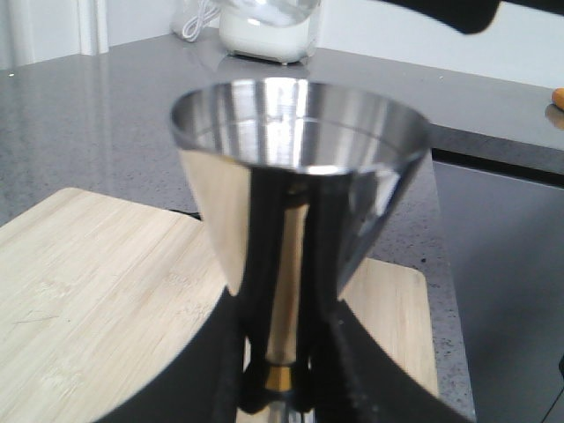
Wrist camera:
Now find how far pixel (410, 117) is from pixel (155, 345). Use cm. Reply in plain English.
The direct distance between pixel (155, 345) and pixel (410, 117) works out to 17.5 cm.
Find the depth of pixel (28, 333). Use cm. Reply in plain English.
In this image, the depth of pixel (28, 333) is roughly 21.3 cm.
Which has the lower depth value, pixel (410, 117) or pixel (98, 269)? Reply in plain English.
In the depth comparison of pixel (410, 117) and pixel (98, 269), the closer one is pixel (410, 117).
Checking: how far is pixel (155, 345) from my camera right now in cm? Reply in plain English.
The image puts pixel (155, 345) at a depth of 21.6 cm.
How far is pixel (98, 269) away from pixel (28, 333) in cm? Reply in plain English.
The straight-line distance between pixel (98, 269) and pixel (28, 333) is 5.5 cm.
